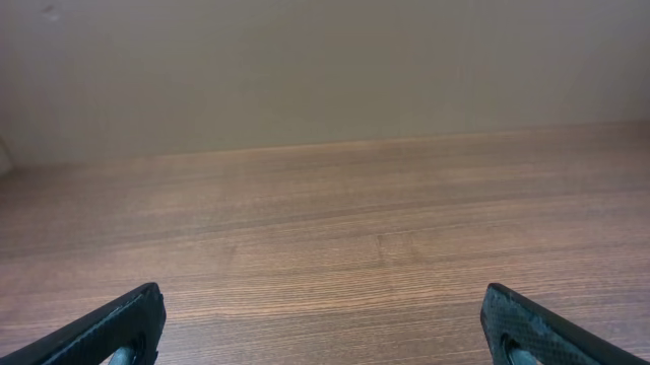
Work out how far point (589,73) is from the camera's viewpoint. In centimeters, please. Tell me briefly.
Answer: Looking through the camera, point (589,73) is about 58.3 centimeters away.
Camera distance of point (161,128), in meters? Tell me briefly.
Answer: Measured from the camera, point (161,128) is 0.577 meters away.
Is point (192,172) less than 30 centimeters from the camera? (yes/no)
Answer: no
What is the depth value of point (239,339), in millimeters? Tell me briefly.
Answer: The camera sees point (239,339) at a depth of 276 millimeters.
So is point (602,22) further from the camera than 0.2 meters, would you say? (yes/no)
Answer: yes
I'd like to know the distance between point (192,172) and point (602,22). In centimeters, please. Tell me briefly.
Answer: The actual distance between point (192,172) and point (602,22) is close to 71.9 centimeters.
